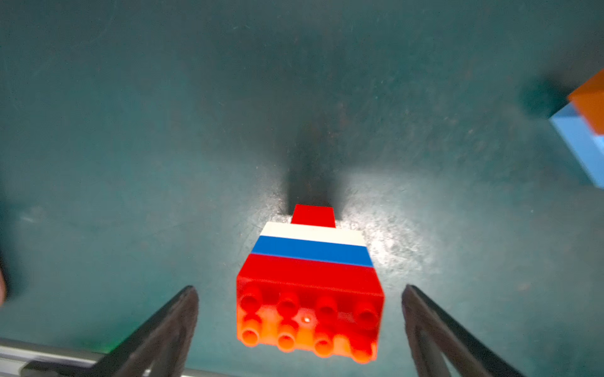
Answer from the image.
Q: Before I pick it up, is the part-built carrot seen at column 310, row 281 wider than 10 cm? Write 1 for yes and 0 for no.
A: 0
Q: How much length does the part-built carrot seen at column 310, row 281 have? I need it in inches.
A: 4 in.
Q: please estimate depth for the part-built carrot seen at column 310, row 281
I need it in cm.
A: 9 cm.
